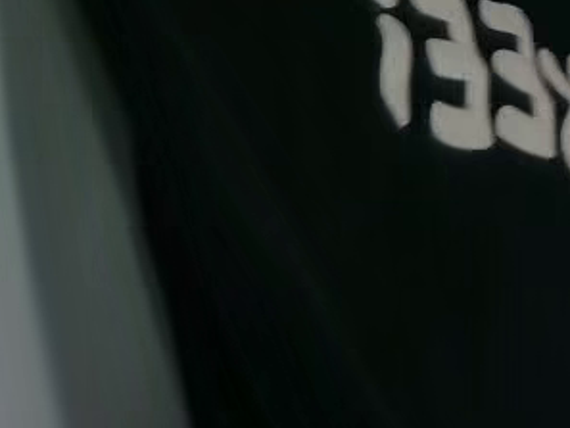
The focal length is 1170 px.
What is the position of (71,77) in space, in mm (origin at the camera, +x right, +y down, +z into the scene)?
(-44, -28, 241)

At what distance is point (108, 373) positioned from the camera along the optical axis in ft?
0.750

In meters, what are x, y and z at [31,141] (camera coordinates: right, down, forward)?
(-0.050, -0.014, 0.228)

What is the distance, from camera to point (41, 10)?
0.240m

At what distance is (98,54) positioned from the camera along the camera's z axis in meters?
0.249

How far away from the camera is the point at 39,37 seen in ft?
0.777

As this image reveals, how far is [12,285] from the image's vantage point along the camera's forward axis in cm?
21.7

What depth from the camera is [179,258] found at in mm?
245

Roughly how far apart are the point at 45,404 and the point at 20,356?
0.010 metres

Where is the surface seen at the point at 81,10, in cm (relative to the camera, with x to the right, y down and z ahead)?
(-4.4, -4.4, 24.8)

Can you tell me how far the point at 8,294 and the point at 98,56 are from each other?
0.198 feet

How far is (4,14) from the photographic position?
9.11 inches

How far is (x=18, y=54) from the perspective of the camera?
0.231 meters

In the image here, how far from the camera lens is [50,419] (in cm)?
21.6
